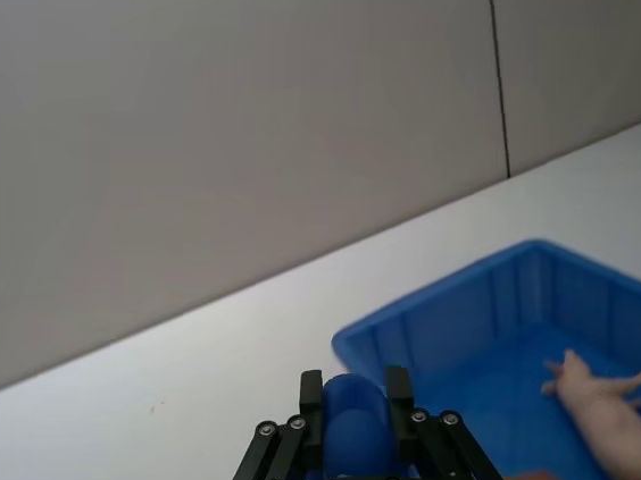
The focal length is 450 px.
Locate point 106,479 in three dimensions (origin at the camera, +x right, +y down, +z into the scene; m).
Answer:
(-0.146, 0.164, 0.308)

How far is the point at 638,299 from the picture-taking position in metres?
0.25

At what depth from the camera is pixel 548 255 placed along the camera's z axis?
305mm

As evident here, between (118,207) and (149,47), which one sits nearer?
(149,47)

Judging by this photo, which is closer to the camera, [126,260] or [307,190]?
[126,260]

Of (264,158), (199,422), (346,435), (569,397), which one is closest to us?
(346,435)

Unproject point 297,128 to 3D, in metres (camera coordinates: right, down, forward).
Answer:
(-0.024, -0.118, 0.474)

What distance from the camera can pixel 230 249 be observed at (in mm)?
488

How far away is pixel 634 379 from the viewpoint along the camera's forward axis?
248mm

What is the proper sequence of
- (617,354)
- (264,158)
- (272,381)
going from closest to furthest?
(617,354)
(272,381)
(264,158)

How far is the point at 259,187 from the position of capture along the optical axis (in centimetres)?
47.9

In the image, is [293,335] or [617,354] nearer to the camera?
[617,354]

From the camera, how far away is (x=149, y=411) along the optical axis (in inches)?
14.12

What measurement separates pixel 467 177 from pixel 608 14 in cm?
28.4

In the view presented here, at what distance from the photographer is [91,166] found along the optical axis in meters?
0.41

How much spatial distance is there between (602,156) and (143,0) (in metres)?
0.58

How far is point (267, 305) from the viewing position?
455 mm

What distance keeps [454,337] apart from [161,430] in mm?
226

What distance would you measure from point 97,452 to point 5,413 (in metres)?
0.13

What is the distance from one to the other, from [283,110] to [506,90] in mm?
292

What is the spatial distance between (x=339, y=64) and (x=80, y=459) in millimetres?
421

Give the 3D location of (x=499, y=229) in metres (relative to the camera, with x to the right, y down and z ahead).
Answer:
(0.195, -0.011, 0.483)

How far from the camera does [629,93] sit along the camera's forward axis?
24.66 inches
